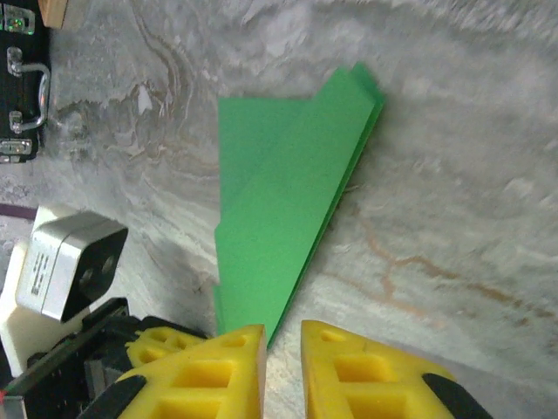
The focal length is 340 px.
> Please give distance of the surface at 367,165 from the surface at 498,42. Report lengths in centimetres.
4.5 cm
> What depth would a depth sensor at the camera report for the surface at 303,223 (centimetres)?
12.8 cm
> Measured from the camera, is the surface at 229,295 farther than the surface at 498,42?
Yes
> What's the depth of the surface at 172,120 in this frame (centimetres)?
19.8 cm
